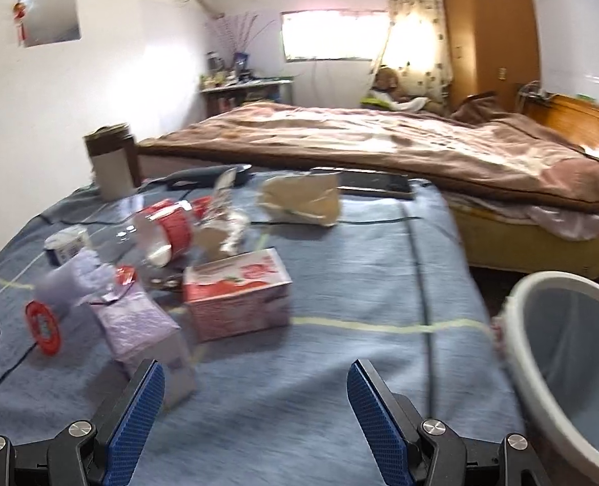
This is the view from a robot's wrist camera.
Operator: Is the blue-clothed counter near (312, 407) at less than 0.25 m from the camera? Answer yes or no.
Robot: Yes.
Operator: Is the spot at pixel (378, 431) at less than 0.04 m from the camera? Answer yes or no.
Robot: No.
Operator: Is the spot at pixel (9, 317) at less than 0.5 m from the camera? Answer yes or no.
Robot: Yes.
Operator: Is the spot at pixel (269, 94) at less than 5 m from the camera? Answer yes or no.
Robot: Yes.
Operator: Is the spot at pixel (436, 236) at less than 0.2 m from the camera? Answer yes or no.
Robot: No.
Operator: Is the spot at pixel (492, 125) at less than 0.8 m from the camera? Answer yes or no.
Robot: No.
